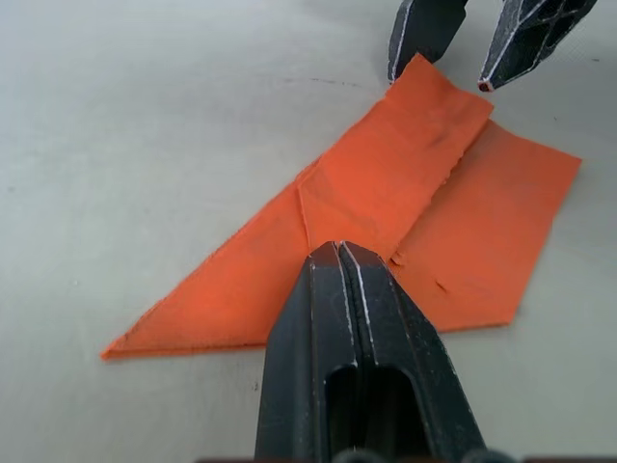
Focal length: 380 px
- measured distance the surface at x=374, y=318 to the surface at x=551, y=188: 10.3 centimeters
- the surface at x=187, y=372 z-depth: 8.6 centimeters
- the surface at x=358, y=128 compared to the surface at x=374, y=318, nearer: the surface at x=374, y=318
- shallower of the surface at x=551, y=188 and the surface at x=40, y=440: the surface at x=40, y=440
